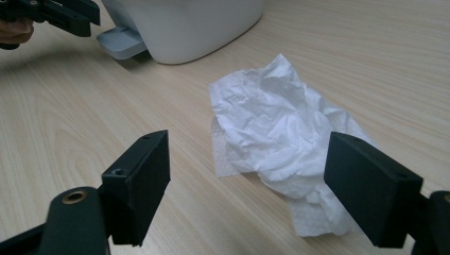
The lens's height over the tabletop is 15cm.
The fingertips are 6cm off the tabletop.
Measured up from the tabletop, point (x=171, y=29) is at 4cm.
